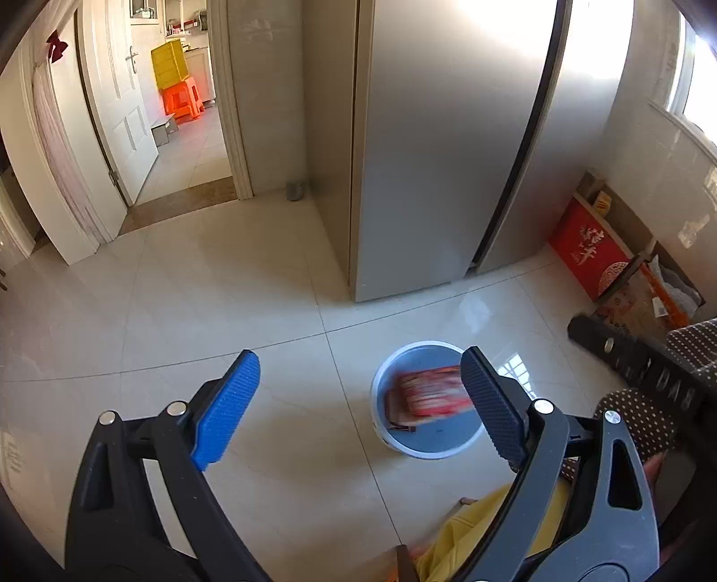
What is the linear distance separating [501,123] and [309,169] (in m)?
0.91

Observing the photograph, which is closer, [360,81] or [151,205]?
[360,81]

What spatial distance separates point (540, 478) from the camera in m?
0.04

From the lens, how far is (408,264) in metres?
0.81

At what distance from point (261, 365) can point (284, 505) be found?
1.388ft

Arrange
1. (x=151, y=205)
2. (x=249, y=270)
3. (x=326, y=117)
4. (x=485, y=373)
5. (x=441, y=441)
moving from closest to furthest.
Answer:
(x=485, y=373) → (x=441, y=441) → (x=326, y=117) → (x=249, y=270) → (x=151, y=205)

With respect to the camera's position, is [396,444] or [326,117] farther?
[326,117]

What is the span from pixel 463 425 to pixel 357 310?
0.50m

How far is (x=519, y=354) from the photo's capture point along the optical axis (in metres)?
0.82

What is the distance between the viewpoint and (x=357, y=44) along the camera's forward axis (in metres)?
0.36

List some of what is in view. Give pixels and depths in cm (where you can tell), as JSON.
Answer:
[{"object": "red wrapper", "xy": [430, 394]}, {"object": "bucket", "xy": [381, 381], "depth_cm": 51.2}]

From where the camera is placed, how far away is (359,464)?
60.0 cm

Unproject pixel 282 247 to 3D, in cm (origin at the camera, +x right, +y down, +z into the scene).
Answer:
(-30.5, -11.3, 105.7)

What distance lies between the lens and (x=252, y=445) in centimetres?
60.4

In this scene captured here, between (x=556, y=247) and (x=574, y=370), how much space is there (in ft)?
2.12

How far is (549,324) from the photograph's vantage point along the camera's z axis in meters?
0.90

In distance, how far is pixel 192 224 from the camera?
113.7 centimetres

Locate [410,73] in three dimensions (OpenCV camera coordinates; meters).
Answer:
(0.085, -0.348, 0.376)
